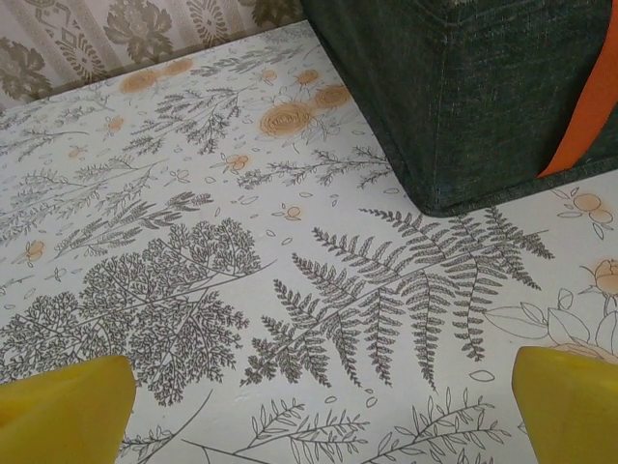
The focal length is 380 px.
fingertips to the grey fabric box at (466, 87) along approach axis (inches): 3.4
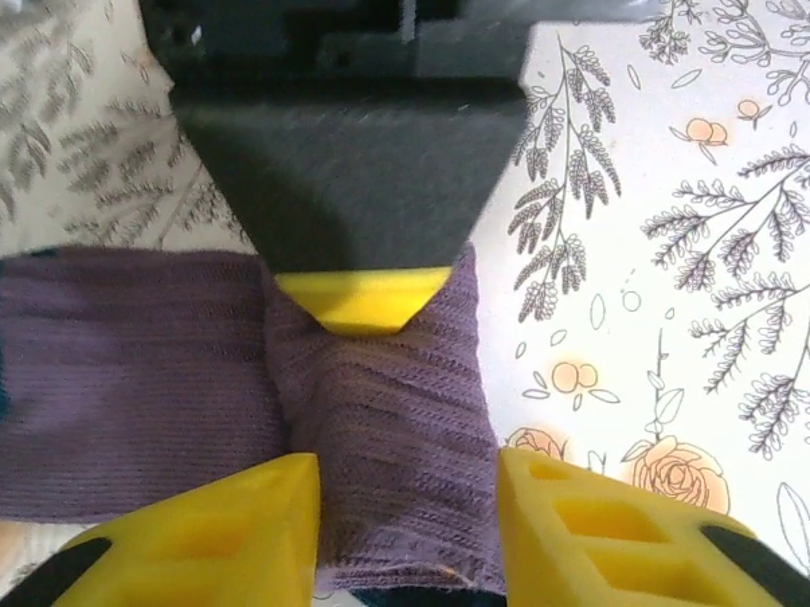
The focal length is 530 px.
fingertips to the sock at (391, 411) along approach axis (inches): 0.8
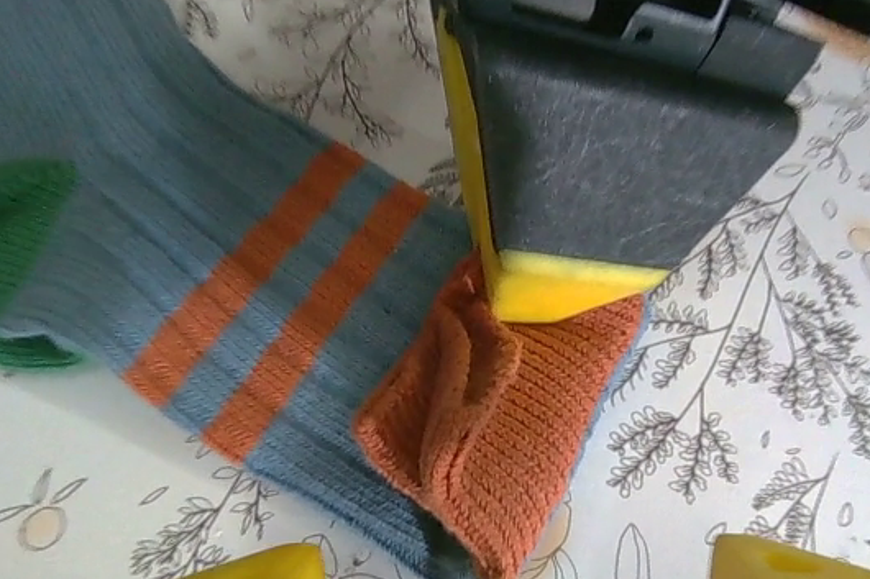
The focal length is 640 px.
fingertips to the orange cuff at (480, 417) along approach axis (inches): 1.1
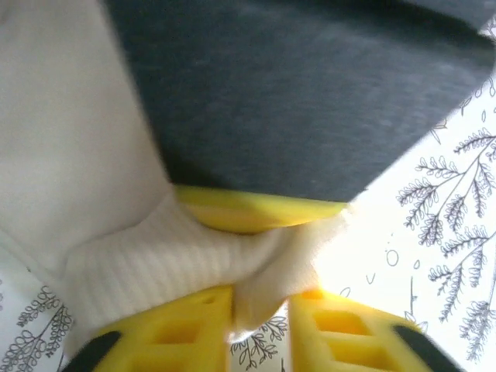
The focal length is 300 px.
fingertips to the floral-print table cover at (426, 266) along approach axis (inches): 1.2
